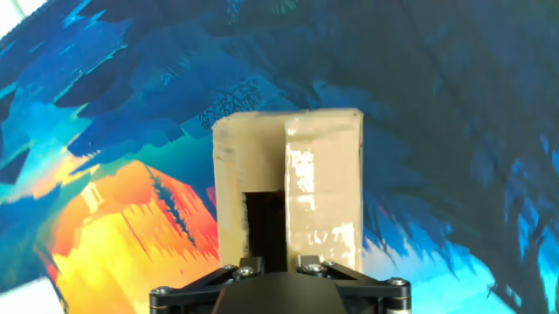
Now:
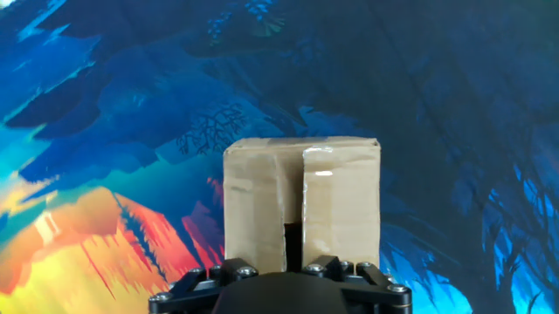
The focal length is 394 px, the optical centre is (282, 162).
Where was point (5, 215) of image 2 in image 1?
[58, 186]
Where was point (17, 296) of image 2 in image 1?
[72, 257]
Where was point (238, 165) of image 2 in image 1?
[224, 137]
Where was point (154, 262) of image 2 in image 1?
[184, 229]
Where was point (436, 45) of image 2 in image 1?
[454, 12]
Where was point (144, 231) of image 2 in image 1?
[174, 201]
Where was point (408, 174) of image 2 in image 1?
[425, 146]
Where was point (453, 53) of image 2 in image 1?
[473, 19]
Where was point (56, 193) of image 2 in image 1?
[98, 166]
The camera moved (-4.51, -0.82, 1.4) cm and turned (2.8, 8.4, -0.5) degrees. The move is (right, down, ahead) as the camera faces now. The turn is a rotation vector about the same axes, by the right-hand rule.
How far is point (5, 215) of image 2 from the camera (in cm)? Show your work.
Match in image 1: (58, 186)
Lens distortion: small
With the camera's turn undone = (58, 186) rotated by (-2.8, -8.4, 0.5) degrees = (-28, 207)
Shift in x = -28 − 5 = -33 px
Pixels from centre = -28 − 282 = -310 px
Depth = (focal length × move right − pixels from centre × move ahead) ÷ shift = (394 × (-4.51) − (-310) × 1.4) ÷ (-33) = (-1776.94 − (-434)) ÷ (-33) = -1342.94 ÷ (-33) = 40.7 cm
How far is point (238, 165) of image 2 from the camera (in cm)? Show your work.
Match in image 1: (224, 137)
Lens distortion: small
With the camera's turn undone = (224, 137) rotated by (-2.8, -8.4, 0.5) degrees = (164, 155)
Shift in x = 164 − 238 = -74 px
Pixels from centre = 164 − 282 = -118 px
Depth = (focal length × move right − pixels from centre × move ahead) ÷ shift = (394 × (-4.51) − (-118) × 1.4) ÷ (-74) = (-1776.94 − (-165.2)) ÷ (-74) = -1611.74 ÷ (-74) = 21.8 cm
